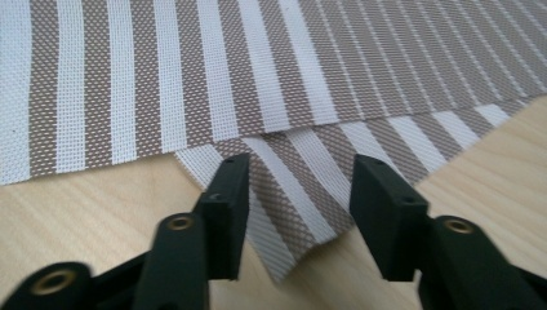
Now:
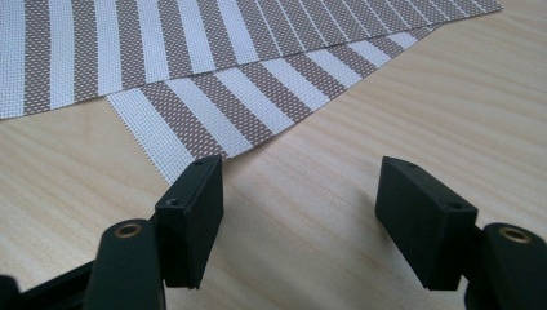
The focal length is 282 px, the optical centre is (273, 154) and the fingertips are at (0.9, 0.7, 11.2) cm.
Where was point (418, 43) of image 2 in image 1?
[509, 120]
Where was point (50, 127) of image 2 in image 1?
[116, 189]
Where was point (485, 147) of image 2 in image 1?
out of view
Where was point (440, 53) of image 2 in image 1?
[534, 135]
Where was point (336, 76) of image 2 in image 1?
[419, 154]
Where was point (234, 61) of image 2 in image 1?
[311, 120]
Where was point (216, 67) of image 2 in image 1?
[290, 126]
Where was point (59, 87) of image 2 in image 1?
[121, 144]
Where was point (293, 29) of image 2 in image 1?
[378, 93]
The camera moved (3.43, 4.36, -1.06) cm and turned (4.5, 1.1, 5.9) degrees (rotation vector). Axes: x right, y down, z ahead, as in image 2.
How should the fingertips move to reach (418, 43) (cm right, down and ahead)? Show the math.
Match in image 1: (509, 120)
Lens distortion: small
Without the rotation = (509, 120) rotated by (-4.5, -1.1, -5.9) degrees = (494, 119)
Parallax in x = 494 - 418 = 76 px
Pixels from centre = 494 - 273 = 221 px
Depth = (focal length · move right - pixels from centre · move ahead) / parallax = (282 · 3.43 - 221 · (-1.06)) / 76 = (967.26 - (-234.26)) / 76 = 1201.52 / 76 = 15.8 cm
Right of the camera ≈ 8.3 cm
Down from the camera ≈ -6.3 cm
From the fingertips = (right, down, depth) - fingertips = (8.3, -6.3, 15.8) - (0.9, 0.7, 11.2) = (7.4, -7.0, 4.6) cm
Is that point where the fingertips would close? no
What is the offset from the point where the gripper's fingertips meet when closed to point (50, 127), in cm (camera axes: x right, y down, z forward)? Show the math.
Match in image 1: (116, 189)
Lens distortion: small
Without the rotation = (116, 189) rotated by (-4.5, -1.1, -5.9) degrees = (112, 229)
Parallax in y = 229 - 127 = 102 px
Pixels from centre = 229 - 154 = 75 px
Depth = (focal length · move down - pixels from centre · move ahead) / parallax = (282 · 4.36 - 75 · (-1.06)) / 102 = (1229.52 - (-79.5)) / 102 = 1309.02 / 102 = 12.8 cm
Right of the camera = (x - centre x) · depth / focal length = (50 - 273) · 12.8 / 282 = -10.1 cm
Down from the camera = (y - centre y) · depth / focal length = (127 - 154) · 12.8 / 282 = -1.2 cm
From the fingertips = (right, down, depth) - fingertips = (-10.1, -1.2, 12.8) - (0.9, 0.7, 11.2) = (-11.0, -1.9, 1.6) cm
Is that point where the fingertips would close? no
